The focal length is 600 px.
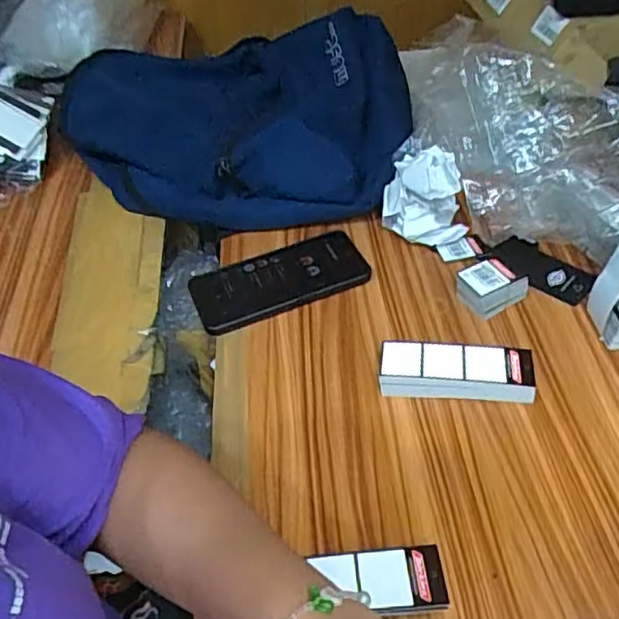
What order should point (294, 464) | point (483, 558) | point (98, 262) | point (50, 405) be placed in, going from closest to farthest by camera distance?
point (50, 405) → point (483, 558) → point (294, 464) → point (98, 262)

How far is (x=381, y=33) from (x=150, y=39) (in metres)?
0.495

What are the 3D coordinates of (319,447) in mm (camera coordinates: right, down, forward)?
(8, 109, 476)

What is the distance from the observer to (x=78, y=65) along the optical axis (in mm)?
811

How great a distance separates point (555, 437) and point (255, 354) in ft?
0.858

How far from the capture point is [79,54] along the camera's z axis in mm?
817

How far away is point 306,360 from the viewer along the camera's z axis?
0.539 meters

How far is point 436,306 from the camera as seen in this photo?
0.572m

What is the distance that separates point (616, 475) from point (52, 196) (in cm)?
67.1

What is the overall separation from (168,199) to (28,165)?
20.3 centimetres

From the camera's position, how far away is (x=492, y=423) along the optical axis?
47.8cm

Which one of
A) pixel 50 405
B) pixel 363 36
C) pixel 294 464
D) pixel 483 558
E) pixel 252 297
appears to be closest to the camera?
pixel 50 405

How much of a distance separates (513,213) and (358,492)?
290mm

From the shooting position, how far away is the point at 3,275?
66.9 cm

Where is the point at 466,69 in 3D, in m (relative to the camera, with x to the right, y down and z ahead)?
(0.157, -0.240, 0.601)

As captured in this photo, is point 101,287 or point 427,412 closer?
point 427,412

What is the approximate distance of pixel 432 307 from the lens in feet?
1.890

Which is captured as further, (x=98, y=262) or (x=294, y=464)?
(x=98, y=262)

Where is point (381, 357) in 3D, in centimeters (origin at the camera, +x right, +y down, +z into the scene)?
(6.1, 4.0, 50.8)

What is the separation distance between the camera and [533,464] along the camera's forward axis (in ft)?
1.480

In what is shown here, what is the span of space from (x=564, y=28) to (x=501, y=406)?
43.5cm

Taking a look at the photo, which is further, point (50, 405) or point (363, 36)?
point (363, 36)

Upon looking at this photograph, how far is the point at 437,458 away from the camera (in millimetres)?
458
